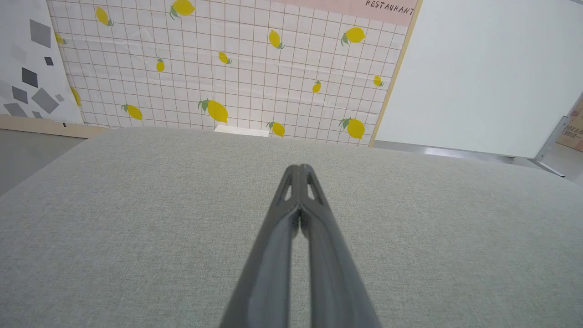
**Give the 3D distance separating point (225, 57) and point (237, 82).**
About 94 mm apart.

**I need the actual distance from point (106, 80) to point (467, 44), not the on-screen one.**
I get 1511 mm.

**What's the camera's distance to point (237, 82)?**
Its depth is about 849 mm.

**How far away from the viewer does point (225, 57) sit?**
The depth is 803 mm.

**Is point (467, 44) less than 600 mm out from the lens?**
no

